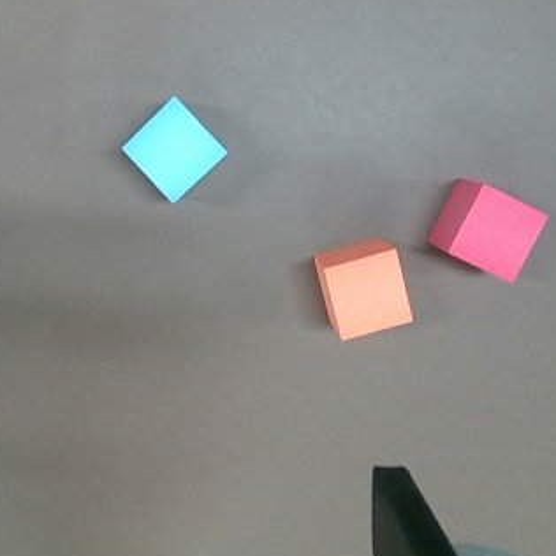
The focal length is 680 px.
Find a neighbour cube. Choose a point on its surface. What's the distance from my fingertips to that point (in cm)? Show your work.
Where the fingertips would meet: at (172, 481), depth ~ 16.4 cm
Neighbour cube: at (359, 275), depth ~ 54.4 cm
Forward = object depth - fingertip depth = 54.4 - 16.4 = 38.0 cm
Right of the fingertips ~ 12.5 cm
Down from the fingertips ~ -2.6 cm
Distance = sqrt(forward**2 + right**2 + down**2) = sqrt(38.0**2 + 12.5**2 + (-2.6)**2) = 40.1 cm
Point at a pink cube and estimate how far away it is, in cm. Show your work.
Location: (484, 226)
Edge pixels: (445, 207), (530, 250)
Span in the image = sqrt((530 - 445)**2 + (250 - 207)**2) = 95 px
Real span ~ 7.5 cm
Depth = focal length * real span / span in the image = 680 * 7.5 / 95 = 53.7 cm
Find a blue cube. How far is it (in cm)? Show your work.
Location: (175, 152)
Edge pixels: (148, 122), (201, 178)
Span in the image = sqrt((201 - 148)**2 + (178 - 122)**2) = 77 px
Real span ~ 6.0 cm
Depth = focal length * real span / span in the image = 680 * 6.0 / 77 = 53.0 cm
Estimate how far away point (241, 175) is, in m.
0.592
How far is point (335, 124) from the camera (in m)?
0.587
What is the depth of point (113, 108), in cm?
58.3
